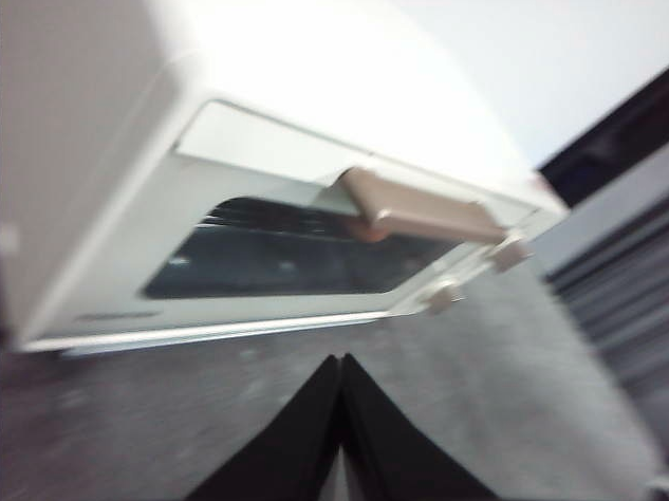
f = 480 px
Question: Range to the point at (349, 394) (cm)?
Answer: 9.7

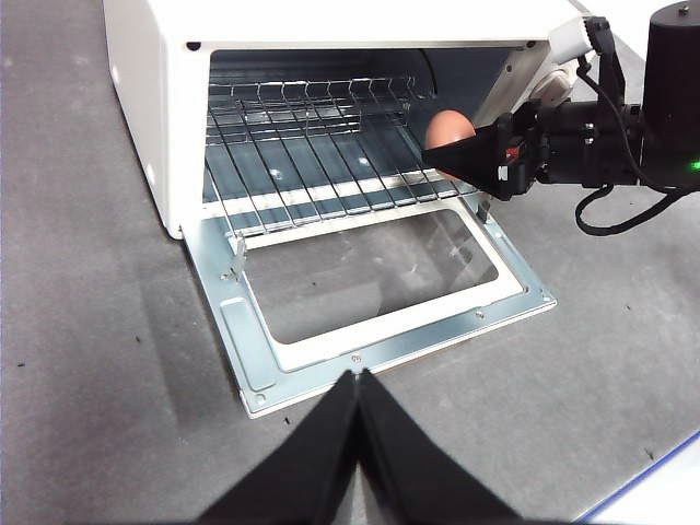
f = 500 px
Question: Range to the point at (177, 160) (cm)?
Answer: 32.3

